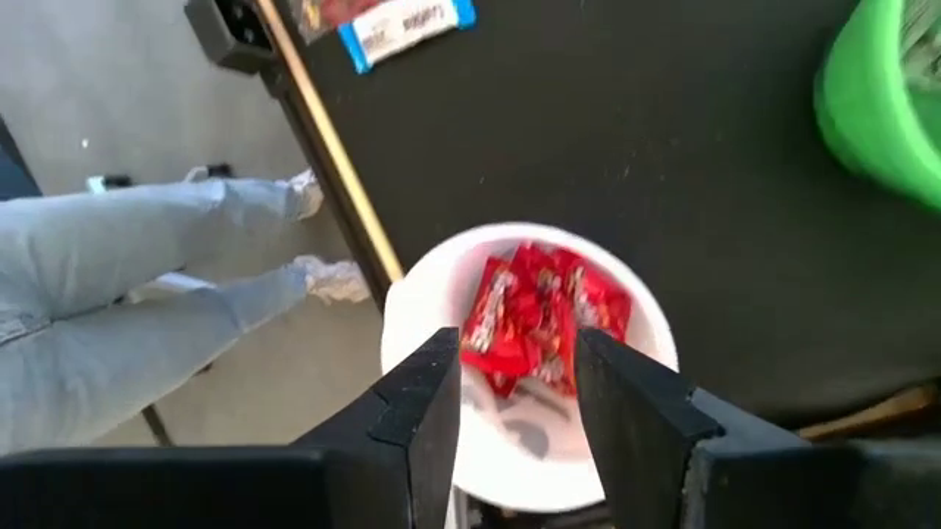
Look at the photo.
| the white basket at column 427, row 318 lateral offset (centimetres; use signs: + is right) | -4.2 |
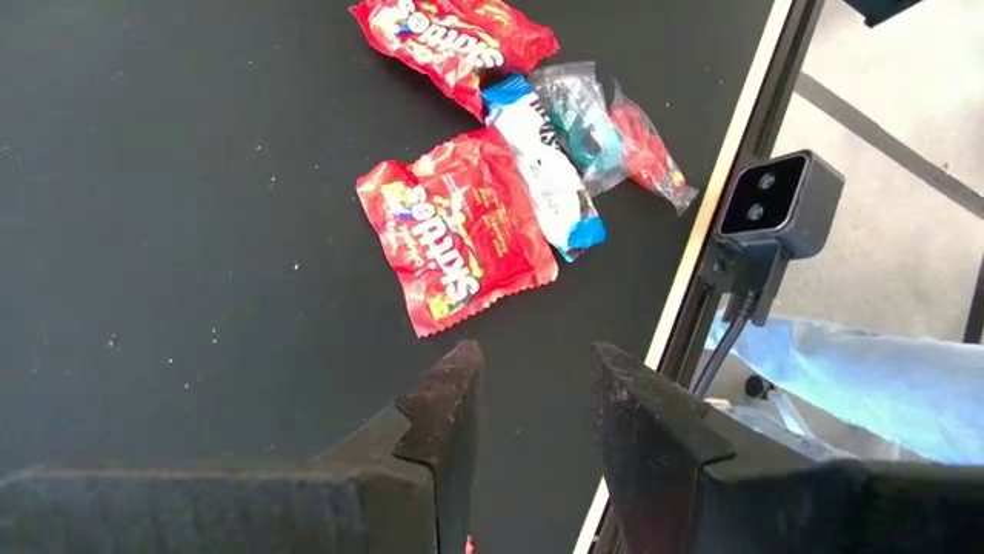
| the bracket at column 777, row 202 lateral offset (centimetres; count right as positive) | 12.7 |
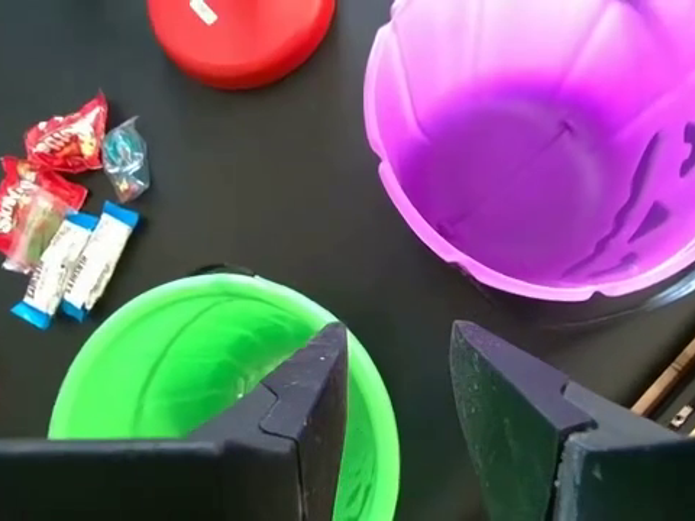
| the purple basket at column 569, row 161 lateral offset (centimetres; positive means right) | 13.4 |
